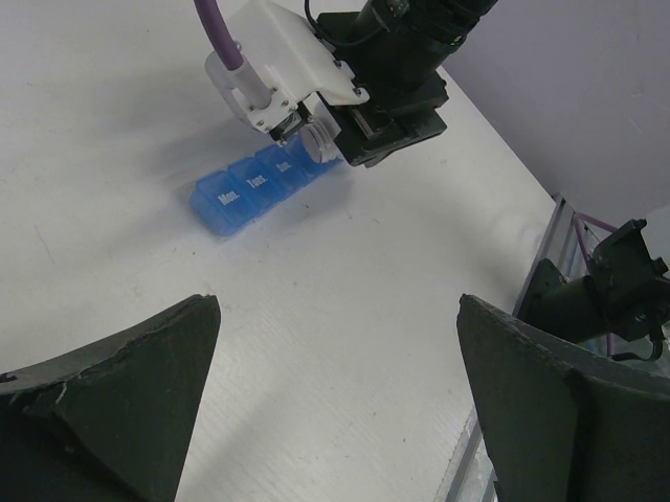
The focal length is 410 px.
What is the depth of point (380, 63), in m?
0.238
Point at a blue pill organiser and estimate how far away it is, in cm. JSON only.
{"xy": [228, 198], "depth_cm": 26.4}
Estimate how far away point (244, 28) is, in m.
0.202
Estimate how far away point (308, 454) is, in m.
0.240
